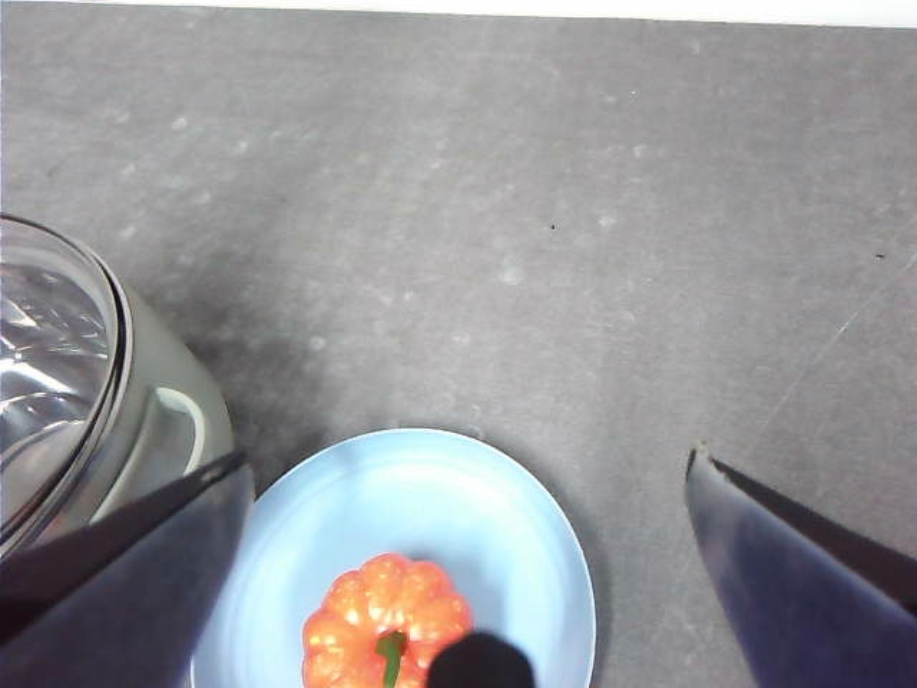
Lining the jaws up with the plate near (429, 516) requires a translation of 2.3 centimeters to the left and 15.3 centimeters down.
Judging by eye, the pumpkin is 28.5 centimeters from the camera.
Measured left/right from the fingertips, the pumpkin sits 3.8 centimeters to the left.
